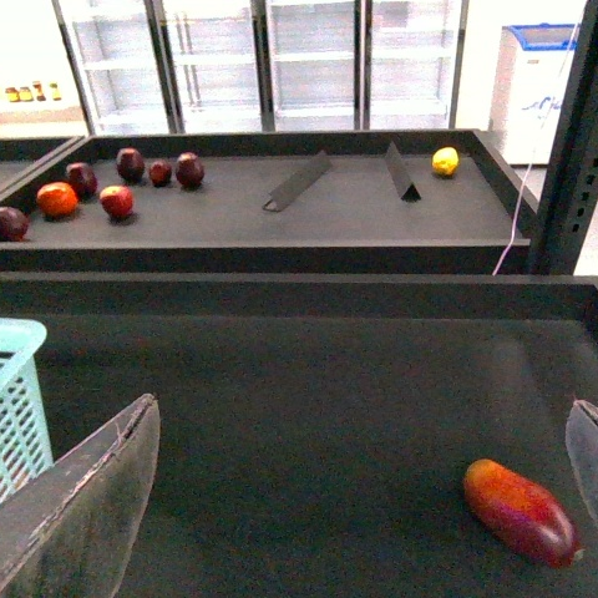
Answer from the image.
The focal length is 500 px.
Query: If a ripple spread out evenly in all directions from the camera, which object would it pass second, the yellow fruit at pixel [447, 158] or the elongated orange-red fruit at pixel [516, 507]?
A: the yellow fruit
B: the elongated orange-red fruit
Result: A: the yellow fruit
Query: In image pixels, stepping by dx = x of the yellow fruit at pixel [447, 158] minus x of the apple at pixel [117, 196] moves you which way, left or right?
A: right
B: left
Result: A: right
Query: If I pad the canvas so the apple ends up centred, which side needs the extra padding, left or right?
A: left
B: right
Result: A: left
Query: Which half of the photo should I crop off to remove the yellow fruit at pixel [447, 158], right or left?
A: right
B: left
Result: A: right
